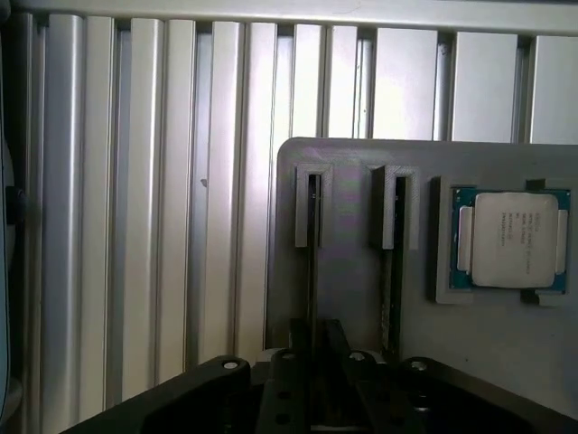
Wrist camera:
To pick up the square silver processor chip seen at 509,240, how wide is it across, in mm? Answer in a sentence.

A gripper closing on the square silver processor chip seen at 509,240 needs an opening of about 39 mm.

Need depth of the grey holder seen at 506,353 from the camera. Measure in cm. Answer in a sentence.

In this image, the depth of the grey holder seen at 506,353 is roughly 17.1 cm.

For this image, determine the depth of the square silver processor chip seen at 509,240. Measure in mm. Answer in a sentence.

From where the picture was taken, the square silver processor chip seen at 509,240 is about 157 mm away.

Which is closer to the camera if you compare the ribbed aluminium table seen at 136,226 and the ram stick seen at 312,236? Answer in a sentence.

Between the ribbed aluminium table seen at 136,226 and the ram stick seen at 312,236, the one closer to the camera is the ram stick.

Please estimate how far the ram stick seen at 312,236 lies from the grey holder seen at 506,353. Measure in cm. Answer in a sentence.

The estimated distance from the grey holder seen at 506,353 to the ram stick seen at 312,236 is 11.5 cm.

